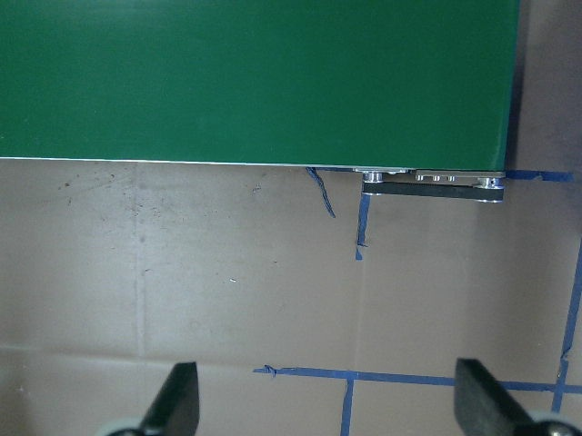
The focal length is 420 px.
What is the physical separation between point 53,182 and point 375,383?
43.0 centimetres

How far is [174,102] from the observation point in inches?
14.96

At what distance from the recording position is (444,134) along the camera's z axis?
0.373m

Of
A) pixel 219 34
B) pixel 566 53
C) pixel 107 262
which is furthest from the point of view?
pixel 107 262

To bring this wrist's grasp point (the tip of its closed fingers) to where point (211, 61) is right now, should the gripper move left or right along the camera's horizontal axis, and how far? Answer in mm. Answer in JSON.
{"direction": "left", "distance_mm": 84}

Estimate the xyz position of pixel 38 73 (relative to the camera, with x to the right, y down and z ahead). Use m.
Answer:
(-0.231, -0.132, 0.382)

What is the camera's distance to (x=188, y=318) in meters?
0.488

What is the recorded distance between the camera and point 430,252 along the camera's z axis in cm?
46.1

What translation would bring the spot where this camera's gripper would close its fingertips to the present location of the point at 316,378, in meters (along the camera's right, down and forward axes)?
(0.015, 0.129, 0.331)

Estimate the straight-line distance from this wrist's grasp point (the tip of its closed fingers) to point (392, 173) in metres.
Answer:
0.255

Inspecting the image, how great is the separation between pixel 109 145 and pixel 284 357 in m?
0.295

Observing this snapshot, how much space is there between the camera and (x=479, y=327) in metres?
0.471

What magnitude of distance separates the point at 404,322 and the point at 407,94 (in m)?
0.251

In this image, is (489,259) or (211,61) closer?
(211,61)

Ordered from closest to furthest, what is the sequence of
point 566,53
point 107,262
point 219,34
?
point 219,34, point 566,53, point 107,262

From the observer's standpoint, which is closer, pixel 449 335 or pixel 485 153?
pixel 485 153

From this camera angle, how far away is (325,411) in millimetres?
498

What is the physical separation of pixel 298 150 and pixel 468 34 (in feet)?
0.572

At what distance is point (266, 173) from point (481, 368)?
1.137 feet

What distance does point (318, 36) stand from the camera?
0.366 m

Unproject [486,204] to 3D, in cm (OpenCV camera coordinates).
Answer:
(20.5, -1.4, 45.0)

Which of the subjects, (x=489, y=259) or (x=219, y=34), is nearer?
(x=219, y=34)

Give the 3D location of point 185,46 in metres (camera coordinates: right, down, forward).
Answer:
(-0.095, -0.151, 0.373)

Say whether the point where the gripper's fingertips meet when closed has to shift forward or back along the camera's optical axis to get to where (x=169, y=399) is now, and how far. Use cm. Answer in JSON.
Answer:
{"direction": "back", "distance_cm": 4.1}

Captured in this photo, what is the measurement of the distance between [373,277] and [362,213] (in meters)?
0.074

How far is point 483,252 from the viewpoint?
0.458 meters

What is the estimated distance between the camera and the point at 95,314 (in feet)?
1.620
